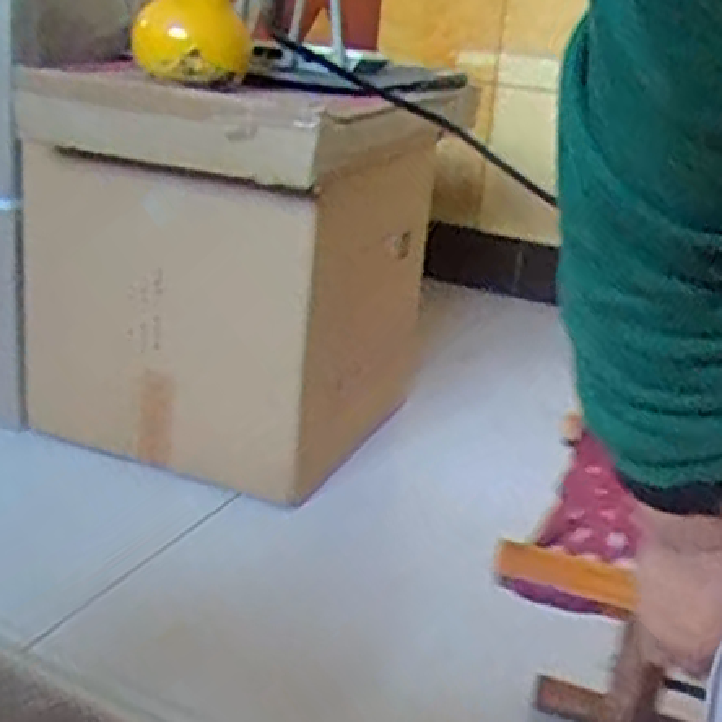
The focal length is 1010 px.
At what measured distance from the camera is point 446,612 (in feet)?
4.29

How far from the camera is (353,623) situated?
1.22m

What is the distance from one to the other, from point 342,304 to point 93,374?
311 millimetres

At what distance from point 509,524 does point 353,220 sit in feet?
1.65

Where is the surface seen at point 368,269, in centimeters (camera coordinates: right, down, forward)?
(0.9, -11.4, 125.3)

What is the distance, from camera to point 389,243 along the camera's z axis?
128.0 cm

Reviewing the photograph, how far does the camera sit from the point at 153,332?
1169mm

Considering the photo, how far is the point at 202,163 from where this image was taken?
0.99m

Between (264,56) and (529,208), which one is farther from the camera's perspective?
(529,208)

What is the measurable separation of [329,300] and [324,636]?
0.39m

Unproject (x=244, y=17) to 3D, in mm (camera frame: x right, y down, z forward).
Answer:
(-137, -405, 1173)

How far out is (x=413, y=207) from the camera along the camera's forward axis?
131.6 cm

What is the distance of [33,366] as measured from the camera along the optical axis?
120.8 centimetres

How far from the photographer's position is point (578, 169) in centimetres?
40.6

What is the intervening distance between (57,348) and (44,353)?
0.02m

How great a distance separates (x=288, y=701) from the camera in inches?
44.73

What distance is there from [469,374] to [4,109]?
0.73 meters

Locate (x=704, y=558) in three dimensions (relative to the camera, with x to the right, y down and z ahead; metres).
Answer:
(0.179, 0.103, 0.532)

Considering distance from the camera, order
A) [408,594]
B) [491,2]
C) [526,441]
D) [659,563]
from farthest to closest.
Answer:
[491,2], [526,441], [408,594], [659,563]

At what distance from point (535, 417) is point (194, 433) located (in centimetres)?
54.5

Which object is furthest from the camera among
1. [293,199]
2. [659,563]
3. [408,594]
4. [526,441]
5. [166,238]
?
[526,441]

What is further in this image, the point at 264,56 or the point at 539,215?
the point at 539,215

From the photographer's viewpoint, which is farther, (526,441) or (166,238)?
(526,441)
